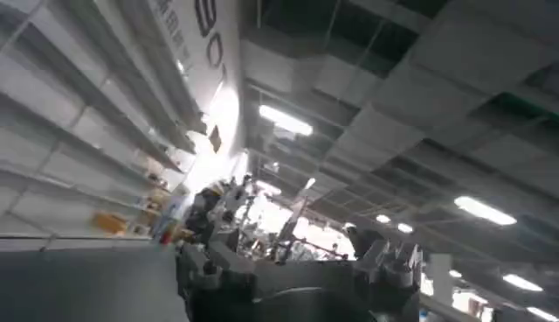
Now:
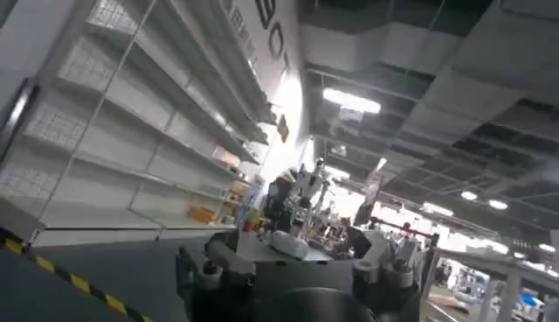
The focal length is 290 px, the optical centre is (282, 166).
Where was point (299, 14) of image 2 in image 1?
[241, 29]
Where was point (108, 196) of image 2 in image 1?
out of view
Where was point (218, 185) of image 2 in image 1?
[133, 192]
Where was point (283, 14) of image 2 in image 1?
[224, 26]
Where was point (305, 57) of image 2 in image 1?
[244, 71]
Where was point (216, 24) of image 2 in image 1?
[144, 24]
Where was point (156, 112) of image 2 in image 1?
[61, 106]
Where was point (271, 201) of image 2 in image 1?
[195, 213]
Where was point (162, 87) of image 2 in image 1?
[70, 80]
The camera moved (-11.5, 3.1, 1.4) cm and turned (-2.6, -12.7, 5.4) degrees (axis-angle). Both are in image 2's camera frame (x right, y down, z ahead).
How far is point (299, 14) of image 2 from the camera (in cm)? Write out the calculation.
Match in image 1: (241, 29)
Lens distortion: small
Without the rotation = (241, 29) rotated by (2.6, 12.7, -5.4) degrees = (292, 16)
Shift in x = 292 − 299 = -7 px, too small to triangulate
Depth ≈ 467.3 cm
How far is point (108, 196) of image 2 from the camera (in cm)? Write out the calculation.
Match in image 1: out of view, so can't triangulate
Depth ≈ 196.0 cm
